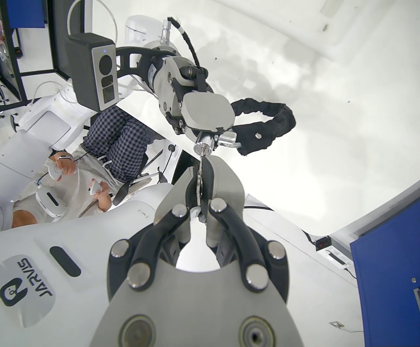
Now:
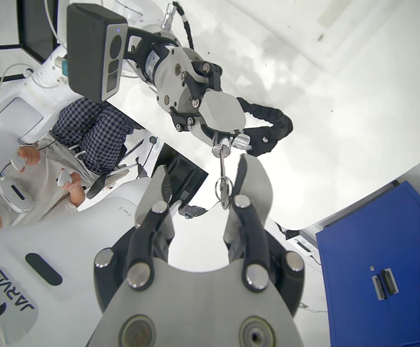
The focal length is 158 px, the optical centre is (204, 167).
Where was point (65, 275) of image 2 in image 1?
[84, 268]
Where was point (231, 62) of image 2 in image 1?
[238, 66]
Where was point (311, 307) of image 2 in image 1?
[347, 326]
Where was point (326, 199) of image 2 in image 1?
[352, 200]
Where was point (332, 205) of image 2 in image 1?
[360, 206]
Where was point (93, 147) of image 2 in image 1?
[118, 157]
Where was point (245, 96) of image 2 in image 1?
[254, 95]
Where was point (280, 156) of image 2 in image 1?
[296, 154]
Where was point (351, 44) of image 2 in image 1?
[358, 29]
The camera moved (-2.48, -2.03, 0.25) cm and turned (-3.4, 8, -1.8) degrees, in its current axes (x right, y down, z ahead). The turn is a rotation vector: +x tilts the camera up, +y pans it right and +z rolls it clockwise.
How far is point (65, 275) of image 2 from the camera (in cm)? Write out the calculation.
Same point in image 1: (84, 268)
Lens distortion: too large to triangulate
Depth by eye ≈ 23.3 cm
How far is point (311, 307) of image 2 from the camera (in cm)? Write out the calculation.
Same point in image 1: (347, 326)
Lens distortion: too large to triangulate
Depth by eye ≈ 185.3 cm
